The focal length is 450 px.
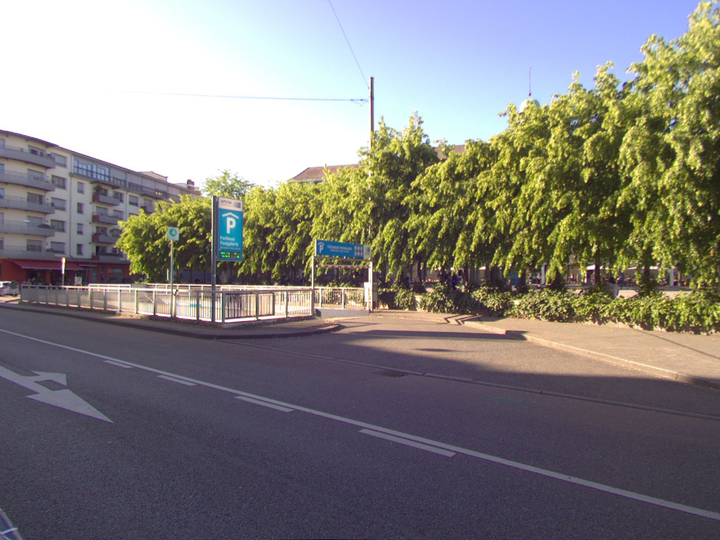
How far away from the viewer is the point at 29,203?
5249cm

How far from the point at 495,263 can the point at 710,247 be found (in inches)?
239

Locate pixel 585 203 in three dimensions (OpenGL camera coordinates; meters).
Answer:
(6.43, 1.85, -13.33)

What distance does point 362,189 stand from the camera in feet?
64.0

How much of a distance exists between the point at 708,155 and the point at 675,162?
0.70m

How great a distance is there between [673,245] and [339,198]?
50.1ft

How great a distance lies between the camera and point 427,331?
522 inches

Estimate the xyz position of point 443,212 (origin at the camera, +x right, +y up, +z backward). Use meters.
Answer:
(3.12, 2.09, -17.06)

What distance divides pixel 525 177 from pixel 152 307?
44.0 feet

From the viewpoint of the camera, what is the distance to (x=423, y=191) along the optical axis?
63.2 ft

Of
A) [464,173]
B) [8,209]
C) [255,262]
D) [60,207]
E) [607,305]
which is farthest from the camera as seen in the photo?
[60,207]

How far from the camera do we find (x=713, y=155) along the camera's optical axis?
10.8 metres

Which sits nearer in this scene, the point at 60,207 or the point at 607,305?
the point at 607,305

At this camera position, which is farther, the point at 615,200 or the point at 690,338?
the point at 615,200

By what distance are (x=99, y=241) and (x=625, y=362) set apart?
67.7 meters

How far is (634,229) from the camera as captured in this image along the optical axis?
13533 mm

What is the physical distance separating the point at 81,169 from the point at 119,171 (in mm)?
6798

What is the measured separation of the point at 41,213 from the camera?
52219 mm

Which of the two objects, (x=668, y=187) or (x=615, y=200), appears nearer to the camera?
(x=668, y=187)

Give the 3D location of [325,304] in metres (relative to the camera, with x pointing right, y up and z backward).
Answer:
(-1.64, -1.59, -20.96)

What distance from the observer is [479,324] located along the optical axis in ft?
46.6

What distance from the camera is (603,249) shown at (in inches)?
553

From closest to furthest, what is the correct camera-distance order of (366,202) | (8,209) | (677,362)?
(677,362)
(366,202)
(8,209)
